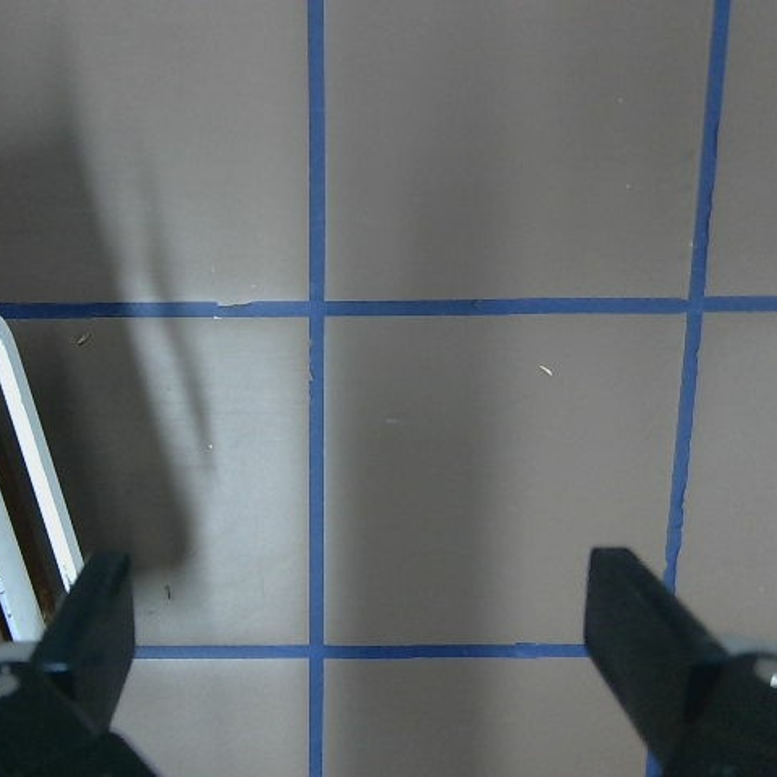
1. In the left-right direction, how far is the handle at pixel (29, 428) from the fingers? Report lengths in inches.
Relative to the jaws, the side-to-side position of the handle at pixel (29, 428) is 5.4 inches left.
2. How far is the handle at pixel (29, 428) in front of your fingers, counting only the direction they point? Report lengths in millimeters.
The approach depth from the fingertips to the handle at pixel (29, 428) is about 175 millimeters.
